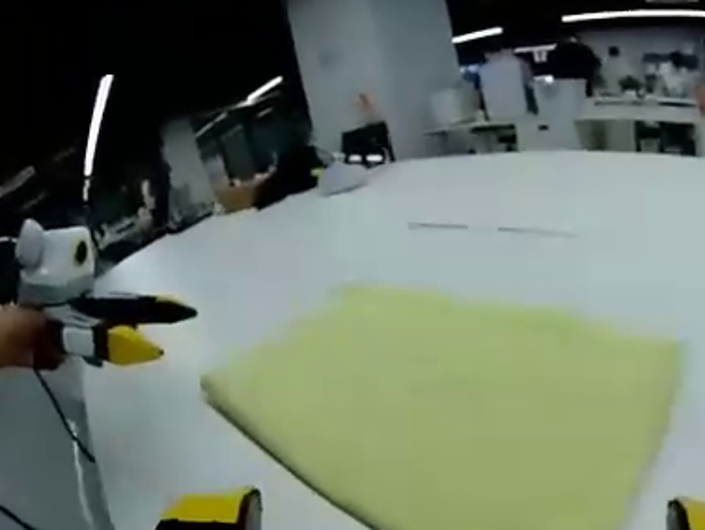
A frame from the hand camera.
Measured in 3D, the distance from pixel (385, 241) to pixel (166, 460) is 0.43 metres.
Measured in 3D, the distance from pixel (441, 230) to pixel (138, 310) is 0.42 metres.
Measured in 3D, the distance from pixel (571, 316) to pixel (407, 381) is 0.14 metres.
